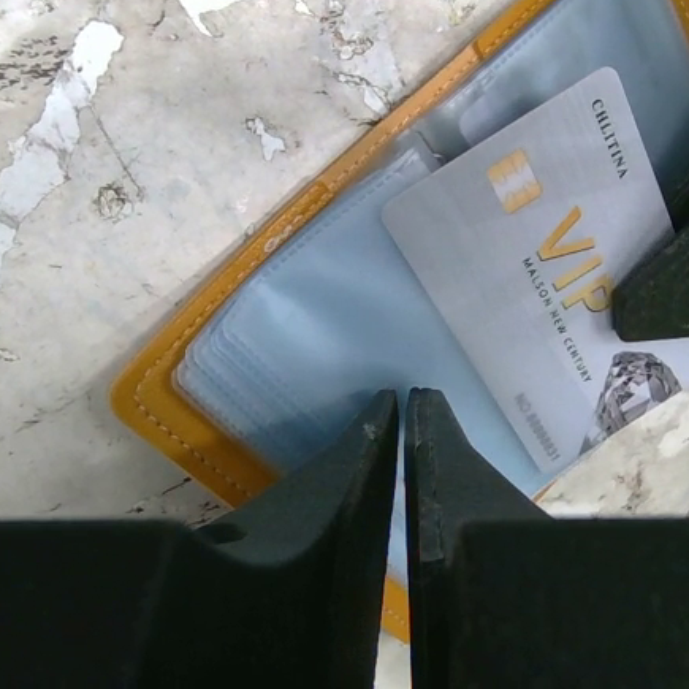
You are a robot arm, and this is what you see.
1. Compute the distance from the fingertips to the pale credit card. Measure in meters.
0.048 meters.
